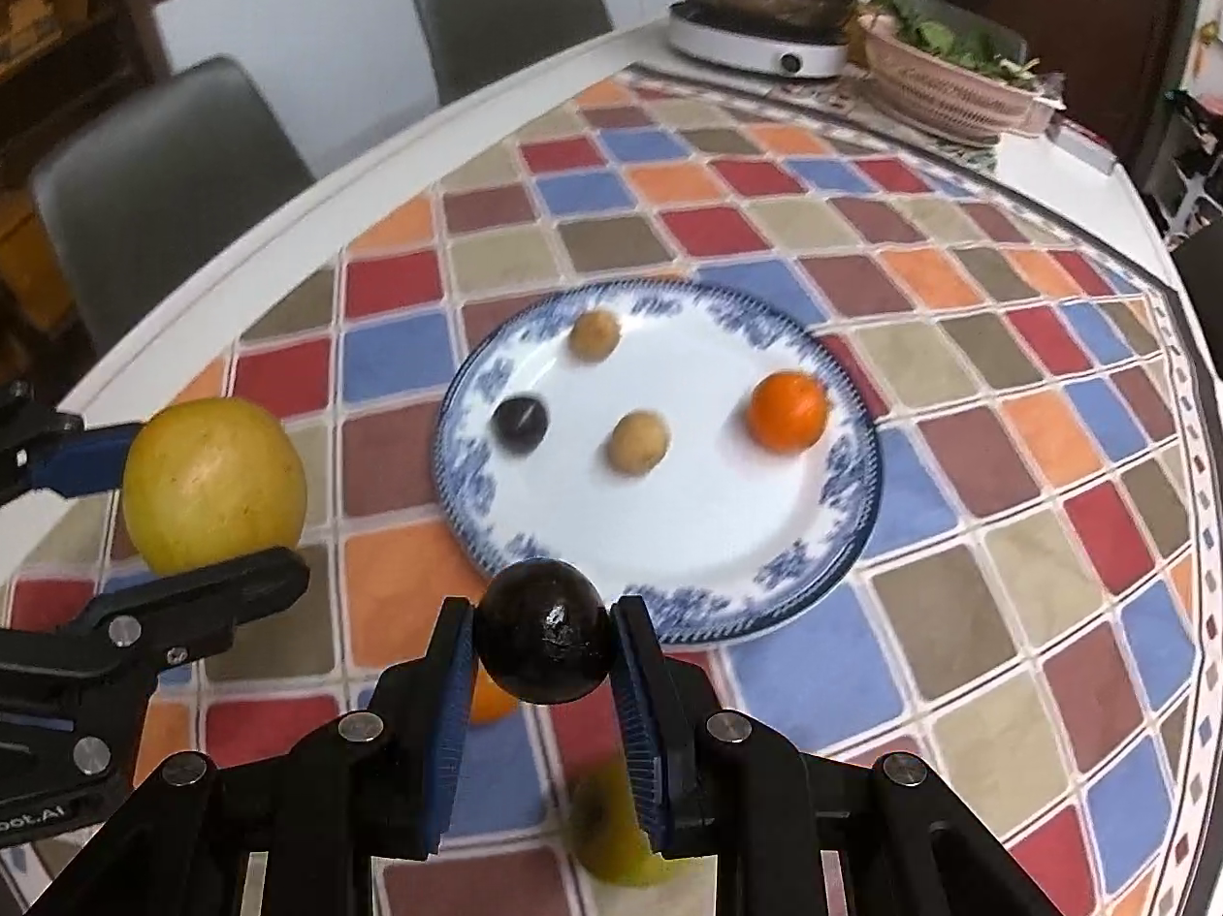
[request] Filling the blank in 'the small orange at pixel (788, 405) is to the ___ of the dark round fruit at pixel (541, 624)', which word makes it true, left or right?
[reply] Right
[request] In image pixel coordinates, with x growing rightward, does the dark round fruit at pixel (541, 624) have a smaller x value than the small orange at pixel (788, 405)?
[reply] Yes
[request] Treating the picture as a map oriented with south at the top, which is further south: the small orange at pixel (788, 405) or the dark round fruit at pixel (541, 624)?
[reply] The small orange
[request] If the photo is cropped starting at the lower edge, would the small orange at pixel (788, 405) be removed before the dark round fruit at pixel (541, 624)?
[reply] No
